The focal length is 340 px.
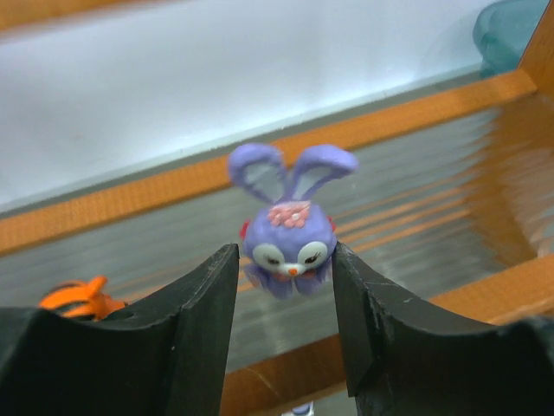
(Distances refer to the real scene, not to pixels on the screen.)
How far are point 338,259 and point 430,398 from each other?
0.238ft

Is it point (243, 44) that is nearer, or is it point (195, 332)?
point (195, 332)

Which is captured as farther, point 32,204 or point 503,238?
point 32,204

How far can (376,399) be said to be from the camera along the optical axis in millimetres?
78

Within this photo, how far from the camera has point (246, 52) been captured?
0.412 m

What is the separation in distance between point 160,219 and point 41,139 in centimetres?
31.9

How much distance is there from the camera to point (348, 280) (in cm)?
10.9

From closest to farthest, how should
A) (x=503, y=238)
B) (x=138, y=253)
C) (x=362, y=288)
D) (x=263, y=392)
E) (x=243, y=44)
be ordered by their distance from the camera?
(x=362, y=288), (x=263, y=392), (x=138, y=253), (x=503, y=238), (x=243, y=44)

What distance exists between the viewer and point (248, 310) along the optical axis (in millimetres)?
306

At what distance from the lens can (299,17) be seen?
0.400 meters

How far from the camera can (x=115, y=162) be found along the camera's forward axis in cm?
46.3

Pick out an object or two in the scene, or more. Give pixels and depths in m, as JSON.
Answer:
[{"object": "purple bunny", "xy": [290, 230], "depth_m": 0.122}]

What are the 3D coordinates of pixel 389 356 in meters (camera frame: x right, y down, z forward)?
(0.021, 0.029, 0.067)

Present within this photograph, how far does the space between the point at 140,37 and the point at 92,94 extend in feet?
0.295

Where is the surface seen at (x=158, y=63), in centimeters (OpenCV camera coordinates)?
(-14.2, -16.8, 38.9)

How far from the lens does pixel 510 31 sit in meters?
0.424

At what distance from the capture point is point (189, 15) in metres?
0.360
